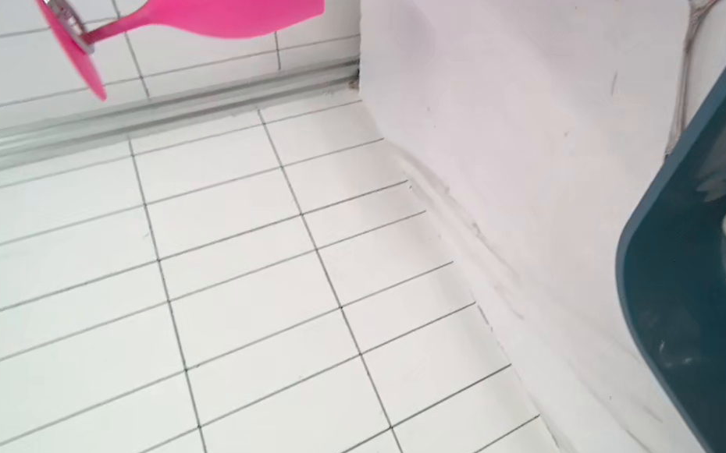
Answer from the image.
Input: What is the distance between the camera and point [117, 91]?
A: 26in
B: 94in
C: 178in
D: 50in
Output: A
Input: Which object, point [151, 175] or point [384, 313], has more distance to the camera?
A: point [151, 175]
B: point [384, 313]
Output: A
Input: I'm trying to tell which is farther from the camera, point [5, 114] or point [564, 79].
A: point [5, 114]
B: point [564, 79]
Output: A
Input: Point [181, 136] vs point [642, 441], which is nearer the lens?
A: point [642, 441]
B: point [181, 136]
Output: A
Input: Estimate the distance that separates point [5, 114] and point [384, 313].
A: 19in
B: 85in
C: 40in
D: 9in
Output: A
